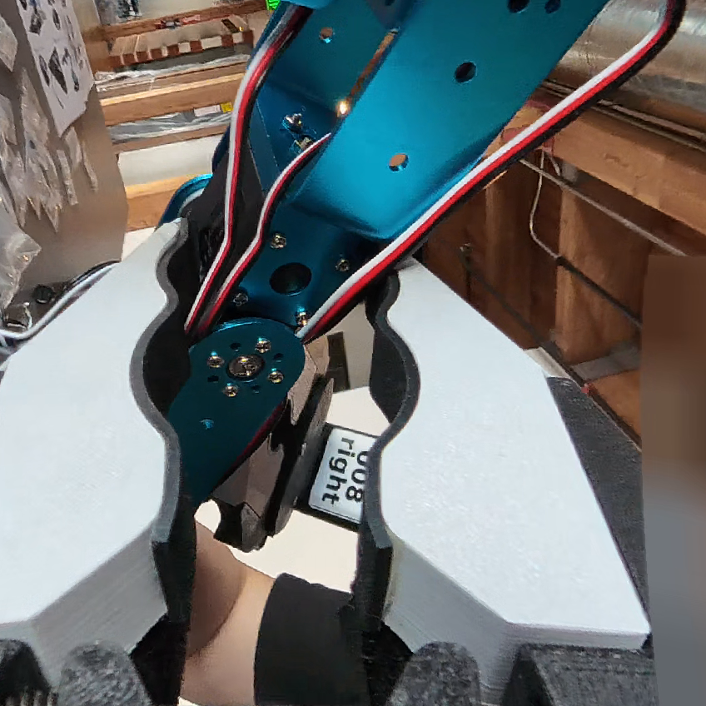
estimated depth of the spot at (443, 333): 10.4 centimetres
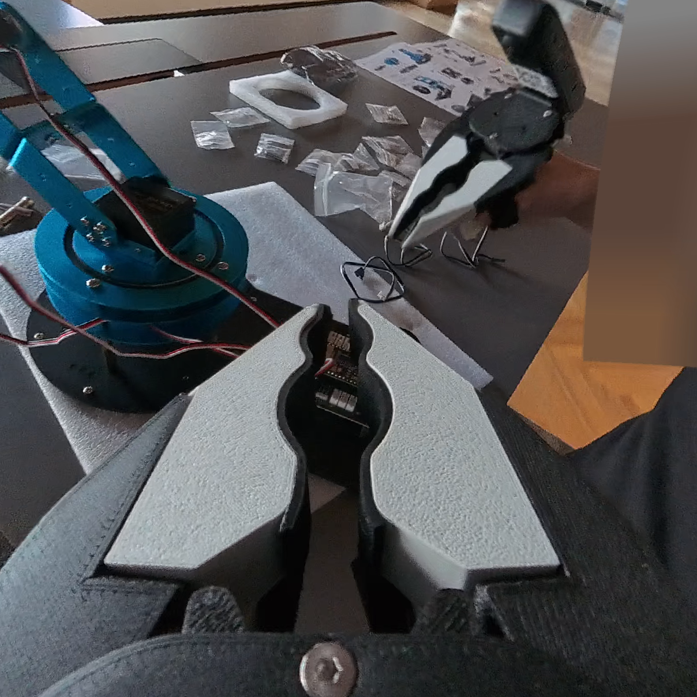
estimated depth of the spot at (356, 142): 62.0 centimetres
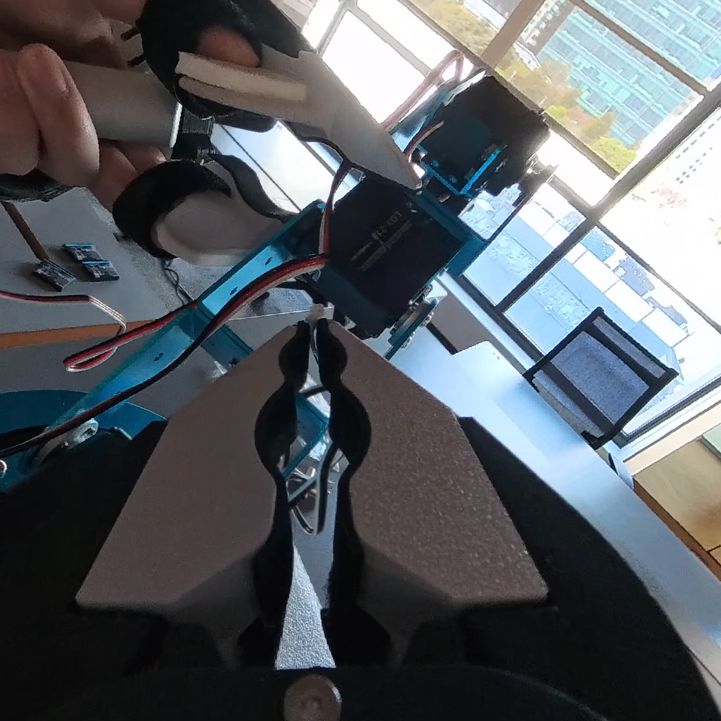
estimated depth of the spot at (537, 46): 319.6 centimetres
